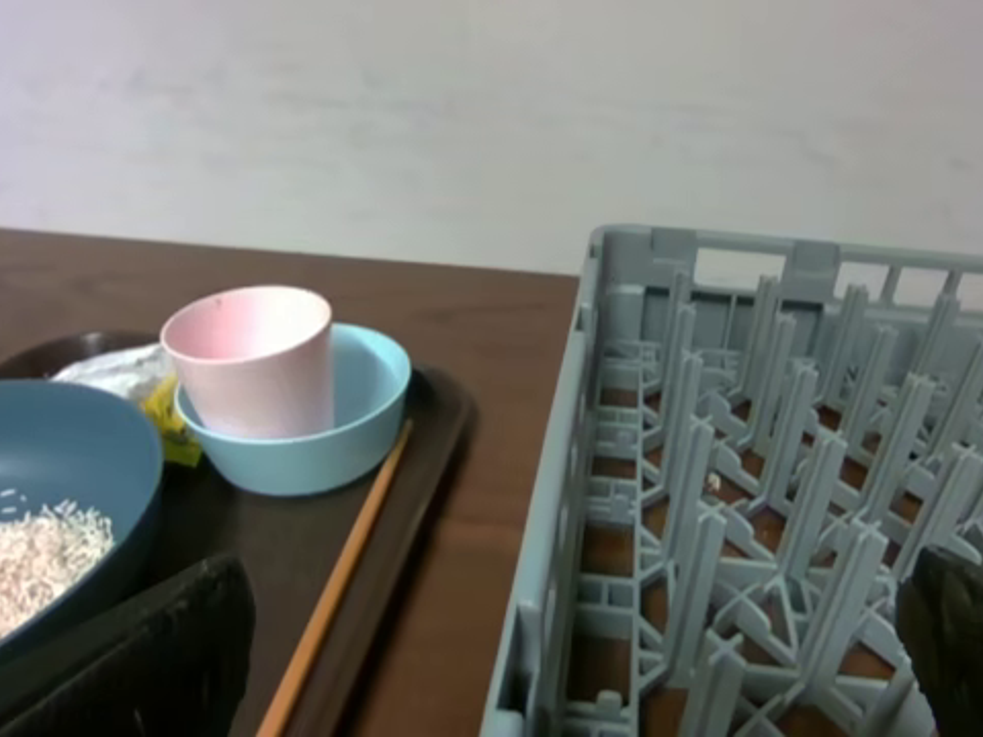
If objects in the photo were listed from top to bottom, which of the cup located at 250,359 or the stick located at 345,574 would come later?
Answer: The stick.
Suppose the cup located at 250,359 is slid to the left in the camera's view while the gripper stays still. Relative to the gripper, is the cup located at 250,359 moving away from it or toward it?
Answer: Away from it.
